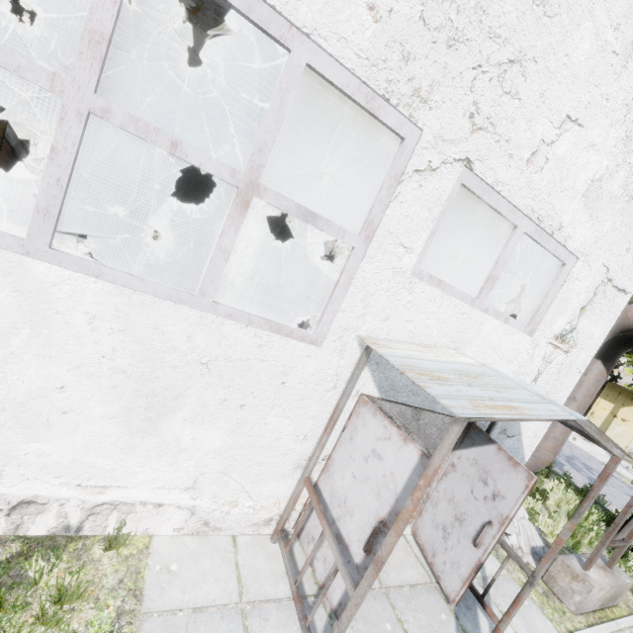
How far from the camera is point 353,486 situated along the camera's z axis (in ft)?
12.4

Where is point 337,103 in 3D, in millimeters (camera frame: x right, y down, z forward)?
(490, -4911, 7293)

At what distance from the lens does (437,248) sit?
31.6ft

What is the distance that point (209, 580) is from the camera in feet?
11.2

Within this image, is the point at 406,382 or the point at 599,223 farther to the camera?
the point at 599,223

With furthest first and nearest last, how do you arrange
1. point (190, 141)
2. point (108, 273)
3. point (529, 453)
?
1. point (190, 141)
2. point (529, 453)
3. point (108, 273)

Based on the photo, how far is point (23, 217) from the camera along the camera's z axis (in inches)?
289

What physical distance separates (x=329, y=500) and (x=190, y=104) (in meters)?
14.6

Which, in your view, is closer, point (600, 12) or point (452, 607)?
point (600, 12)

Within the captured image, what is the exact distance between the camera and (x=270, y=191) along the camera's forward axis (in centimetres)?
290

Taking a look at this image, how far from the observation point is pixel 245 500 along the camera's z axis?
3.94 metres

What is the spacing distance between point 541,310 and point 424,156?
318 cm

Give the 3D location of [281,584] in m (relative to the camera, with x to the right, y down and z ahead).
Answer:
(-0.41, 3.15, 3.72)

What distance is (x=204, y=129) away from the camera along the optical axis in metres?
15.4

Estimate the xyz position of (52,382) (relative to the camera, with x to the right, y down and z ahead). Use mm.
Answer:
(-2287, 571, 2746)

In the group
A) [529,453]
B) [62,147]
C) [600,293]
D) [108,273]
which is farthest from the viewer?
[529,453]

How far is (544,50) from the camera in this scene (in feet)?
11.1

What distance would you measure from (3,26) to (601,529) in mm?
28070

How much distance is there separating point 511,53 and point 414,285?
8.32ft

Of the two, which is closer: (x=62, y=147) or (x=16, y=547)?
(x=62, y=147)

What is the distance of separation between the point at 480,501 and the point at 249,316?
13.8ft

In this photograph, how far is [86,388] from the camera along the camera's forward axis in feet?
9.37

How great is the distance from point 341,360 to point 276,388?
0.83 metres
